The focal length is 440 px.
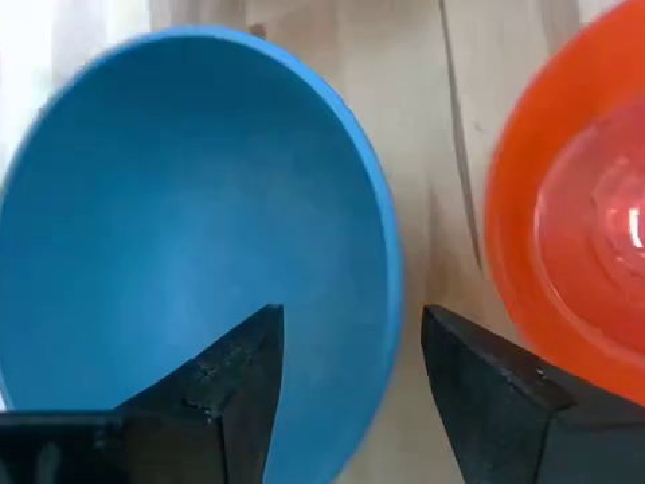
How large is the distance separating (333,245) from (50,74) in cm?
21.4

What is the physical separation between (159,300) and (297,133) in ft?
0.321

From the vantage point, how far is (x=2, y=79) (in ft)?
0.894

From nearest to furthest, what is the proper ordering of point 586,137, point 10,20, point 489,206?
point 489,206, point 586,137, point 10,20

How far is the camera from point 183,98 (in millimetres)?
152

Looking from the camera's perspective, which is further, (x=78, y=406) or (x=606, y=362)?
(x=78, y=406)

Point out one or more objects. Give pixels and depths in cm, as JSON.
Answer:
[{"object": "orange bowl", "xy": [620, 242], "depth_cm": 14.3}, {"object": "blue bowl", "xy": [190, 230], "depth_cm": 19.0}]

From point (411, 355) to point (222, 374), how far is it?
0.113m

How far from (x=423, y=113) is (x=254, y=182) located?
2.86 inches

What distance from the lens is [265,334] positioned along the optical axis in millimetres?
86

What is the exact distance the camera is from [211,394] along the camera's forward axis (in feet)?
0.205

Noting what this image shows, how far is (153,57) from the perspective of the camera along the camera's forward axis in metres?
0.135

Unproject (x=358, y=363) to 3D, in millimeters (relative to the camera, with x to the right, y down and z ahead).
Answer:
(12, 42, 152)

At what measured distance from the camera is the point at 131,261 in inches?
7.35

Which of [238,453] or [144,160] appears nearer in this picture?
[238,453]

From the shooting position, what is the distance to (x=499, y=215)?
0.412 ft

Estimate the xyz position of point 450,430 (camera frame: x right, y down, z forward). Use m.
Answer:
(0.027, 0.039, 0.090)

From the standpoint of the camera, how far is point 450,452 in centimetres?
16.0
